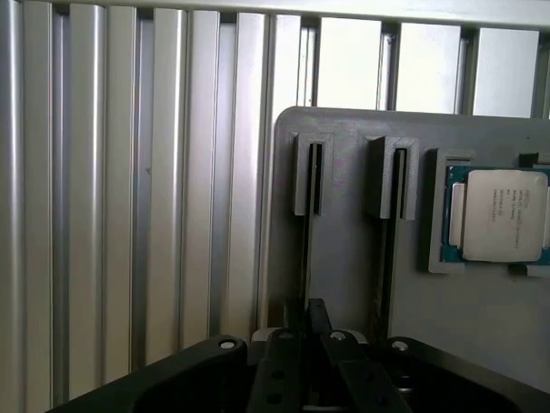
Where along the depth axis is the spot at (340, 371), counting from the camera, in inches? Around 3.4 in.
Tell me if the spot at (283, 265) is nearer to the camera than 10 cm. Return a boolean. false
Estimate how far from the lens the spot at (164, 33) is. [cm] Around 17.3 cm.
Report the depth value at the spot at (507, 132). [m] That's 0.173 m.
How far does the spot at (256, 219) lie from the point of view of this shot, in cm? Depth: 18.0 cm.
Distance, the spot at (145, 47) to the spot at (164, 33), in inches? The distance is about 0.5 in.
